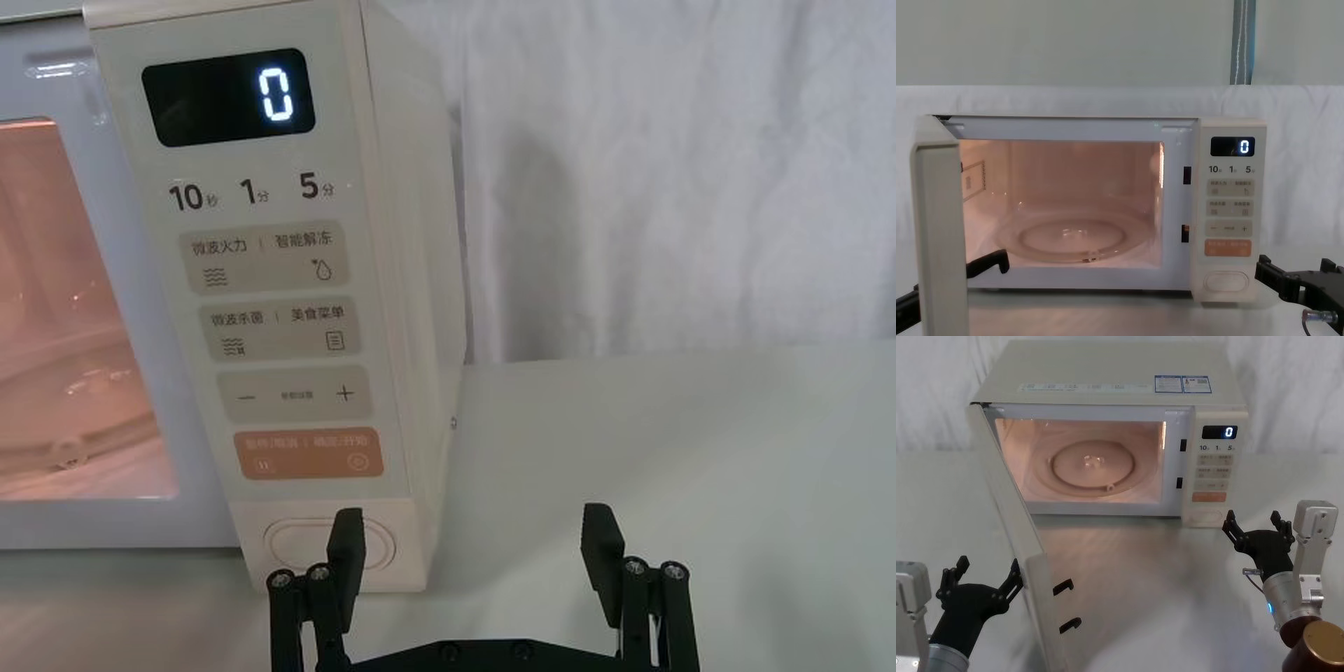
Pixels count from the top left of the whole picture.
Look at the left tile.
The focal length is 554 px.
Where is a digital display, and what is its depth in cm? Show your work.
Location: (229, 98)
Opposite edges: (149, 108), (309, 89)
Apparent span = √((309 − 149)² + (108 − 89)²) = 161 px
True span ≈ 5.2 cm
Depth = focal length × true span ÷ apparent span = 554 × 5.2 ÷ 161 = 17.9 cm
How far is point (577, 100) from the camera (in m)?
0.477
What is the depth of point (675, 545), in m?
0.276
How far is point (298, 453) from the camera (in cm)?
21.8
